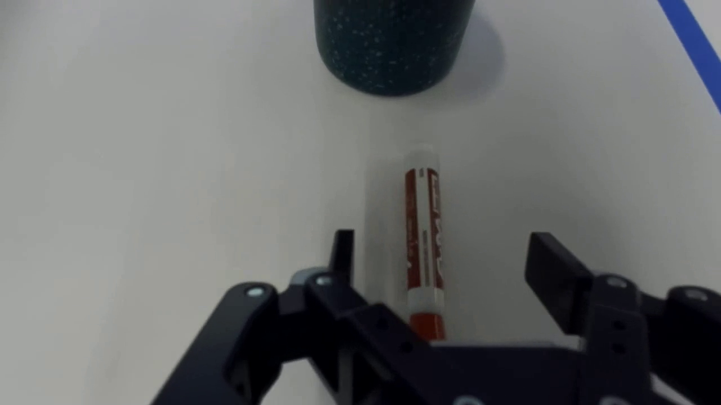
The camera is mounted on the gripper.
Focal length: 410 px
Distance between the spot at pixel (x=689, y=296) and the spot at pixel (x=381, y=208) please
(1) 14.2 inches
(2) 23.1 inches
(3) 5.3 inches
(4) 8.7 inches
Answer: 3
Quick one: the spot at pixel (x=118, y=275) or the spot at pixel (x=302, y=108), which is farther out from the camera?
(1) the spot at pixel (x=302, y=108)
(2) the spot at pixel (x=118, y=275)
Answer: 1
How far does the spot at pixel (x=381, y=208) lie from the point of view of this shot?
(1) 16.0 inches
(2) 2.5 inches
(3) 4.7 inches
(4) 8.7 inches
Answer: 4
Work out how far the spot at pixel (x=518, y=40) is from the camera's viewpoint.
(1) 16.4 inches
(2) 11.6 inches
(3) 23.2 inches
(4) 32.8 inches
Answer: 2
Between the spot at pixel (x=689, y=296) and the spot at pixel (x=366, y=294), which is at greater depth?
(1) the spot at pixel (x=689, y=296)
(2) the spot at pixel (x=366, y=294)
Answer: 2
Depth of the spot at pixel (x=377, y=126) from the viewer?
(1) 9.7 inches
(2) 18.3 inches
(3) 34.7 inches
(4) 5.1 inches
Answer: 1
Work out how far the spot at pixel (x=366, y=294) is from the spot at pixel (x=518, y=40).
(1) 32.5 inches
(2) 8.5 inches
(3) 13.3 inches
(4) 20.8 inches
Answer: 2
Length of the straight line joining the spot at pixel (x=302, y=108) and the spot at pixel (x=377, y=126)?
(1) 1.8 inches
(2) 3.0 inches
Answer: 1
